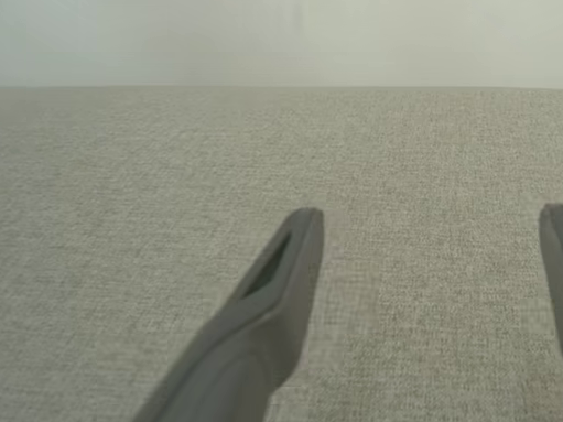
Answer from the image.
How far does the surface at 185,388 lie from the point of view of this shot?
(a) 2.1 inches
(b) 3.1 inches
b

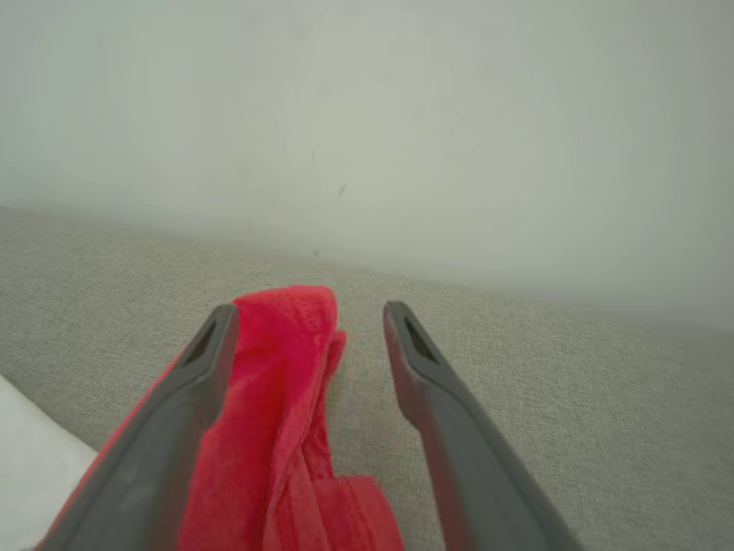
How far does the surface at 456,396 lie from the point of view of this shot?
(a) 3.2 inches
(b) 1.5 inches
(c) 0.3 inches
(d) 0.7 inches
a

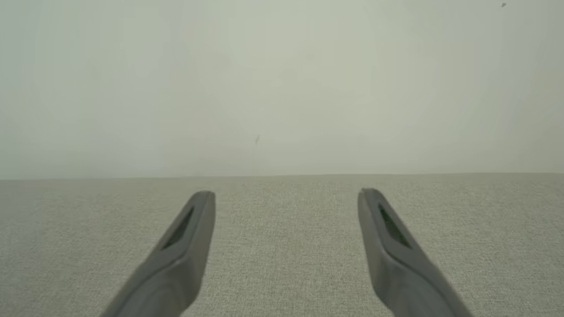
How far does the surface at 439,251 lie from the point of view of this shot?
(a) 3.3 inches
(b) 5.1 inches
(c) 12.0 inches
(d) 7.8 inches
c

